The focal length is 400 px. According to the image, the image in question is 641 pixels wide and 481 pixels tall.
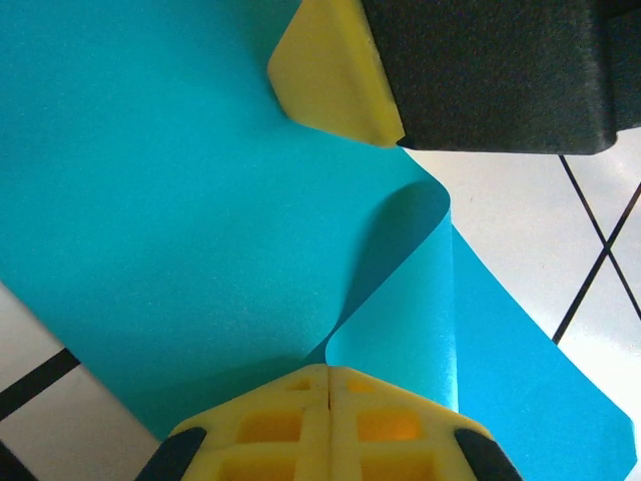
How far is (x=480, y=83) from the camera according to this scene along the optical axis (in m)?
0.07

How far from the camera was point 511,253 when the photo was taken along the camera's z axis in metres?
0.14

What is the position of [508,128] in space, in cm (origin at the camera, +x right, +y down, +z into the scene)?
(3.4, -2.0, 7.0)

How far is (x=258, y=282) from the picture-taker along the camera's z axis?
93 millimetres

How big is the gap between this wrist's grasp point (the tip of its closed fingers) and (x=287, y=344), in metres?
0.01

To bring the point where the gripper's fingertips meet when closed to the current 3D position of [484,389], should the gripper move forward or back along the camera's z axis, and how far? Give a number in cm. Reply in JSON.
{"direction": "forward", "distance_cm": 3.0}

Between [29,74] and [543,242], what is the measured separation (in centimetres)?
16.8

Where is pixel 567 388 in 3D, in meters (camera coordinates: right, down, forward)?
(0.093, 0.054, 0.147)

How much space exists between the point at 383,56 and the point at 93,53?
2.37 inches

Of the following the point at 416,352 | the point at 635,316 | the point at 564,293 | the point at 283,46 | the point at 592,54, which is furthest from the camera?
the point at 635,316

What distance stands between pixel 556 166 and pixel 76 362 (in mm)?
184

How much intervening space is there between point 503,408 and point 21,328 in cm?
13.2

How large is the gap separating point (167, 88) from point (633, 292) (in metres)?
0.22

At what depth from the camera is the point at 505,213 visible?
0.479ft

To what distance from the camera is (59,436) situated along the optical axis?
0.07m

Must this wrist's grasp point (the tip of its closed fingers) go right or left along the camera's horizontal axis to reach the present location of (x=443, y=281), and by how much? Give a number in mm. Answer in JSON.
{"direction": "right", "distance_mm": 35}

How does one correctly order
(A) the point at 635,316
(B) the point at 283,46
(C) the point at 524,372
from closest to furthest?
(B) the point at 283,46 → (C) the point at 524,372 → (A) the point at 635,316

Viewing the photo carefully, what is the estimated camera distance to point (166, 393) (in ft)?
0.26

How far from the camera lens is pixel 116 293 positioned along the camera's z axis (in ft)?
0.26

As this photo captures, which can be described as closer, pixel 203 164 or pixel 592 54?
pixel 592 54

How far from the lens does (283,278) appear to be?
96 millimetres

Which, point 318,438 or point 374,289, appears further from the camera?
point 374,289

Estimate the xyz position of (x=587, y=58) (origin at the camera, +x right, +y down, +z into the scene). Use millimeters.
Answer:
(41, -28, 60)

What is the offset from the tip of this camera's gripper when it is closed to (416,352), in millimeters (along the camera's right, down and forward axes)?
(25, -5, 12)

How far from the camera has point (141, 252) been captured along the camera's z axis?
81 millimetres

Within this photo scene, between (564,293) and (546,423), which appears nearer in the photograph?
(546,423)

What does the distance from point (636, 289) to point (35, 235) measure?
239 millimetres
